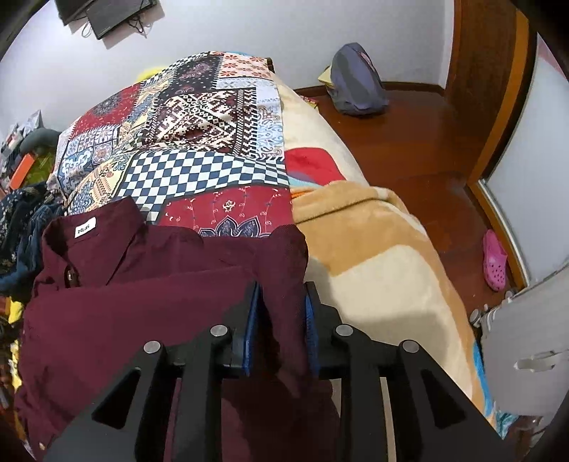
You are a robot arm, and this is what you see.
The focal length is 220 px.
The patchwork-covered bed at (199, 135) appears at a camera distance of 14.5 inches.
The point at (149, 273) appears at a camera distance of 6.9 inches.
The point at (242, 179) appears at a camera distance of 9.9 inches.
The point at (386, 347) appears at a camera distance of 2.7 inches.
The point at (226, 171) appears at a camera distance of 10.6 inches.
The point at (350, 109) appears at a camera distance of 40.5 inches.
